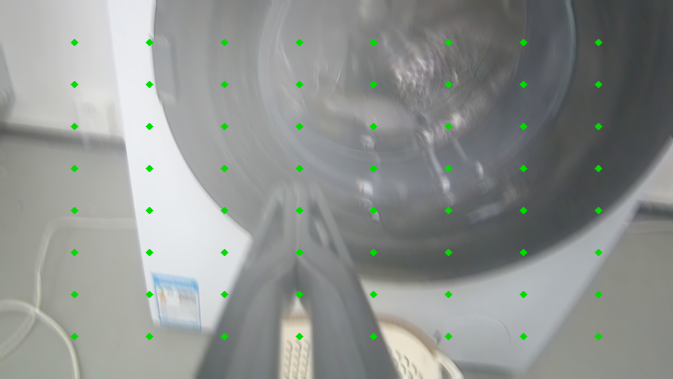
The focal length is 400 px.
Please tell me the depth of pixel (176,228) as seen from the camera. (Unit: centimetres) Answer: about 51.2 centimeters
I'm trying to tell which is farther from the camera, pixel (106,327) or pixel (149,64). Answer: pixel (106,327)
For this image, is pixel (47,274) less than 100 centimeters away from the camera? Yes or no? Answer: yes
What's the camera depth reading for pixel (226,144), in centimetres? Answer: about 41.4 centimeters
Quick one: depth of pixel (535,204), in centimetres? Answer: about 43.5 centimeters
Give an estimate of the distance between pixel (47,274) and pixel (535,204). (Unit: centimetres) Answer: about 81.5 centimeters
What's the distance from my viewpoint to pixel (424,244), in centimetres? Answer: about 46.7 centimeters
